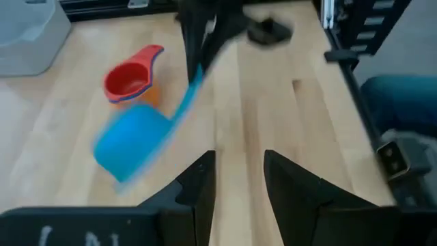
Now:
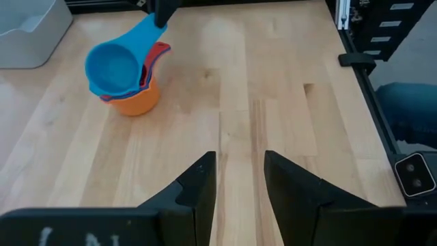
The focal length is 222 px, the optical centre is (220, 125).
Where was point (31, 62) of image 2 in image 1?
[33, 69]
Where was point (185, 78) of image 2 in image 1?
[181, 79]
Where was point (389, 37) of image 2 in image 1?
[374, 34]
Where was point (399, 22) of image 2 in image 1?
[382, 19]
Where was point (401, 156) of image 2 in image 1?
[381, 144]
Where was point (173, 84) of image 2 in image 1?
[169, 85]
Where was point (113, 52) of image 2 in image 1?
moved
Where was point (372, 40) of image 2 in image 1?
[358, 37]
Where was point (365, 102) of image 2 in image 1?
[349, 95]
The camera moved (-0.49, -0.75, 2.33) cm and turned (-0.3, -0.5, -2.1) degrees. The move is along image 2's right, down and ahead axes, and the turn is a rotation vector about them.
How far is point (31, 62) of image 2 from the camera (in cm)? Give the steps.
Match in image 1: (33, 69)
Lens distortion: small
Corrected for the turn = (33, 69) rotated by (0.3, 0.5, 2.1) degrees = (38, 61)
Disparity in x = 38 − 31 = 7 px, too small to triangulate
Depth by eye ≈ 43.1 cm
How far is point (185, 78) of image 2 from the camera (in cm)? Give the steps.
Match in image 1: (181, 79)
Lens distortion: small
Corrected for the turn = (181, 79) rotated by (0.3, 0.5, 2.1) degrees = (185, 76)
Disparity in y = 76 − 78 = -2 px, too small to triangulate
Depth by eye ≈ 39.8 cm
